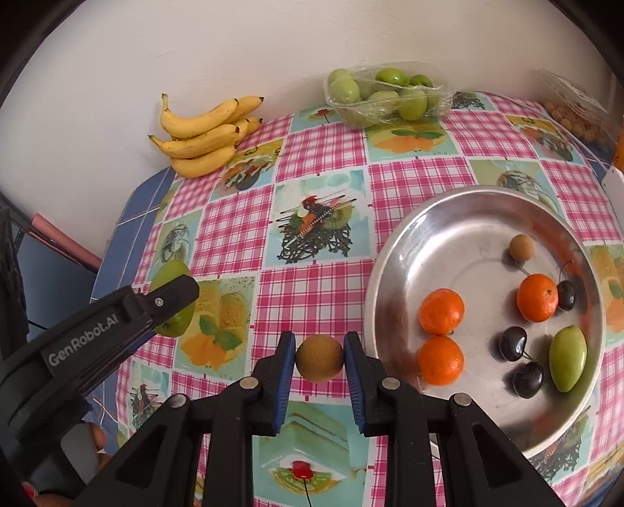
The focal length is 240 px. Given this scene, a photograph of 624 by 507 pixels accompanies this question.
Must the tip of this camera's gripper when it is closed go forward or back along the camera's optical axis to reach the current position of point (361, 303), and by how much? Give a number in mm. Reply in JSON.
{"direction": "forward", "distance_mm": 79}

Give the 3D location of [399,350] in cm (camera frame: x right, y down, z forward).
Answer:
(6.5, 6.0, 17.4)

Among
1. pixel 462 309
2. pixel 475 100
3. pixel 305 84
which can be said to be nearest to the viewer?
pixel 462 309

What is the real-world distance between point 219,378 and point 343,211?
224 millimetres

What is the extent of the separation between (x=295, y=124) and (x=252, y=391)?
41.9cm

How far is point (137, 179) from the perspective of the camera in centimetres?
53.6

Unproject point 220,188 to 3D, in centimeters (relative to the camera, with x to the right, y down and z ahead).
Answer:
(-15.5, -14.0, 34.8)

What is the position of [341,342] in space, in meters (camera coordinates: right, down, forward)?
(0.021, 0.058, 0.201)

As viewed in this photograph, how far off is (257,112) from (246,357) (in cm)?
43.4

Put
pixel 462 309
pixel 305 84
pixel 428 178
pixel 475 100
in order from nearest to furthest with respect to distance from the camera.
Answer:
pixel 462 309 → pixel 428 178 → pixel 475 100 → pixel 305 84

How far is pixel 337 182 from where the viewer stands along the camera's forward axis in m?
0.271

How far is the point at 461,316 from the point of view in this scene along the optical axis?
0.490ft

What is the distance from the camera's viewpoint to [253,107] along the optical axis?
348 millimetres

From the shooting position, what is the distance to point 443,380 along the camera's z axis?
137mm

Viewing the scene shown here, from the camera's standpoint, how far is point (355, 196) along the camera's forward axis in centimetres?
25.5

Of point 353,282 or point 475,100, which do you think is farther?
point 475,100

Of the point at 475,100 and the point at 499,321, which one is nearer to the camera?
the point at 499,321

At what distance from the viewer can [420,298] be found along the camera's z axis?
190mm

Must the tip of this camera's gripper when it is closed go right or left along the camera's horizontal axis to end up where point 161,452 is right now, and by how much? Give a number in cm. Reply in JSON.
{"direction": "left", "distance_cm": 4.5}

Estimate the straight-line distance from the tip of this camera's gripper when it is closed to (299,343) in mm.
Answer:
89

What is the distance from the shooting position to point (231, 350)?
0.233 m

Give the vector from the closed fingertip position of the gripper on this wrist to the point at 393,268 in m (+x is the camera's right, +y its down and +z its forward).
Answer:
(0.060, -0.042, 0.056)

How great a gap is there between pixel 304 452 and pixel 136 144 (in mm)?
725

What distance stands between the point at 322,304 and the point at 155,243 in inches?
13.65

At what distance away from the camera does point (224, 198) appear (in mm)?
333

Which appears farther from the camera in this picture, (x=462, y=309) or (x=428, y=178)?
(x=428, y=178)

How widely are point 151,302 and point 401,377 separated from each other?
173 millimetres
